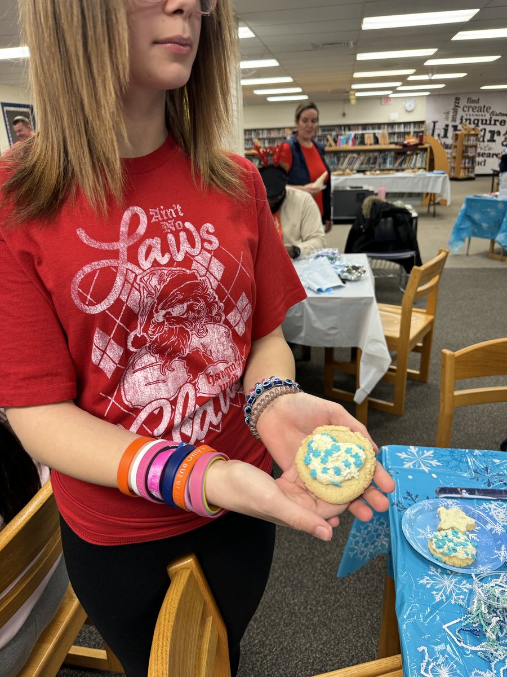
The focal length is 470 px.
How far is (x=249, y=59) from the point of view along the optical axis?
7.66 m

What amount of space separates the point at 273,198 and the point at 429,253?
4.23 m

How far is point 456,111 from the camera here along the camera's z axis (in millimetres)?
15891

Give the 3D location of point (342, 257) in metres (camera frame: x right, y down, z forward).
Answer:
(0.59, -0.54, 3.13)

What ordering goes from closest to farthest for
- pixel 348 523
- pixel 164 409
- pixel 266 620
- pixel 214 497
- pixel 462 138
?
pixel 214 497
pixel 164 409
pixel 266 620
pixel 348 523
pixel 462 138

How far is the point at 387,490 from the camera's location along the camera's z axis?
0.72 metres

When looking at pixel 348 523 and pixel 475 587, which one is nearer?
pixel 475 587

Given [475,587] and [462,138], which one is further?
[462,138]

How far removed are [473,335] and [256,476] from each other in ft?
12.0

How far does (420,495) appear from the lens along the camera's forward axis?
976 millimetres

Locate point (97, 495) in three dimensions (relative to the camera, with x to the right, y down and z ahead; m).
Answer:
(-0.24, 0.25, 0.73)

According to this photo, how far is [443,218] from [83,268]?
967cm

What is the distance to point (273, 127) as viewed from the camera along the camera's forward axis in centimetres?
1553

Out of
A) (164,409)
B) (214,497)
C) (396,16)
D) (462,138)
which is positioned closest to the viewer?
(214,497)

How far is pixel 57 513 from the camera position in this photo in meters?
0.96

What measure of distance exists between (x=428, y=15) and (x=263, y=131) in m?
10.1

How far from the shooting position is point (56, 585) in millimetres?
1091

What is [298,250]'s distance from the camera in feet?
9.96

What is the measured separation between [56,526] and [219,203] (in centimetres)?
73

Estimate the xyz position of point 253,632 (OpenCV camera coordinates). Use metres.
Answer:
(0.00, 1.01, 1.61)

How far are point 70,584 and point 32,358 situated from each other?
2.69ft

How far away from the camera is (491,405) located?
2838mm

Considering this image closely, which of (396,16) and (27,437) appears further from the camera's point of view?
(396,16)
